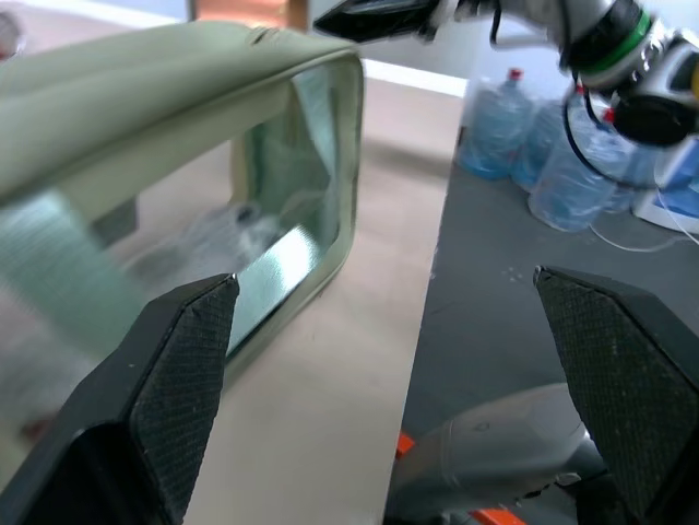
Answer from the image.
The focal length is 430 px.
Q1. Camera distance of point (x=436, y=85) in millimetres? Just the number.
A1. 650

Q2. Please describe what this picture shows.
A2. The picture shows two dark gripper fingers in front of a pale table bearing a light green bag with clear panels, with part of a robotic arm and several large plastic bottles on the grey floor in the background.

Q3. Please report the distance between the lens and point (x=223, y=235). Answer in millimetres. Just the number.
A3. 286

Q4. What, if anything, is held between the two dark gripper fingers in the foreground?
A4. Nothing is held

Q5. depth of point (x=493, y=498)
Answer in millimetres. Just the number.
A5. 413

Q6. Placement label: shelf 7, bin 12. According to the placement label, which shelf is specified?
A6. The placement label specifies shelf 7.

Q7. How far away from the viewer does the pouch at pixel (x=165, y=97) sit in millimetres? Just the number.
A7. 147

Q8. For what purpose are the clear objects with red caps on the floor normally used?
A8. Storing drinking water

